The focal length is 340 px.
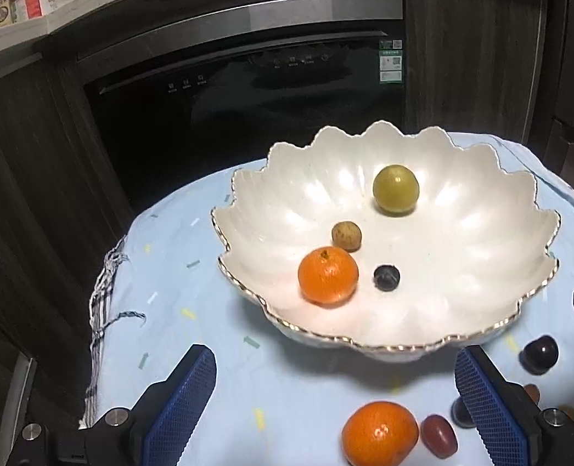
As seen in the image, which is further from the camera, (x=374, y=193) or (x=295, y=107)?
(x=295, y=107)

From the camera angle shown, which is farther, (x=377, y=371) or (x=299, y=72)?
(x=299, y=72)

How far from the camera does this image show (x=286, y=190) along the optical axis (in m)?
0.34

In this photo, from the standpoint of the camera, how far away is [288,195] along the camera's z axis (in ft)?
1.11

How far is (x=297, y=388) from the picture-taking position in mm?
212

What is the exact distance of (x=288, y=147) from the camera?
13.74 inches

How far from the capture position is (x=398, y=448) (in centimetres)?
14.3

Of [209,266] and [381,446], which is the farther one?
[209,266]

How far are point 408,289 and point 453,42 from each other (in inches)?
20.30

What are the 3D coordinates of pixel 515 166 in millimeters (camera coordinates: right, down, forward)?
(296, -95, 365)

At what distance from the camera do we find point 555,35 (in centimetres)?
43.8

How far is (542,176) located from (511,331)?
25.7 centimetres

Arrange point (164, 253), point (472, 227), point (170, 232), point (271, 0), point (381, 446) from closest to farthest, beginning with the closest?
point (381, 446) → point (472, 227) → point (164, 253) → point (170, 232) → point (271, 0)

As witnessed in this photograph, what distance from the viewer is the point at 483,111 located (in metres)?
0.59

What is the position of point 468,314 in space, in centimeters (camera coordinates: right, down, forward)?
(13.2, 5.9, 21.6)

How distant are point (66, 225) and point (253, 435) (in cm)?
49.8

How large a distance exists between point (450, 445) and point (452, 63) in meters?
0.63

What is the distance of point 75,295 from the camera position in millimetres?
486

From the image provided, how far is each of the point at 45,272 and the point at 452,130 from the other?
78.9 cm

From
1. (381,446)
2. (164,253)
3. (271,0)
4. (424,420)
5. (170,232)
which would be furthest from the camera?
(271,0)

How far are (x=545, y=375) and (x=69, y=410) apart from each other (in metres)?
0.58

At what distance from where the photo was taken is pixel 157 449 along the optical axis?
0.217 feet

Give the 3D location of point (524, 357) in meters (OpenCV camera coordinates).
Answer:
(0.165, 0.087, 0.182)
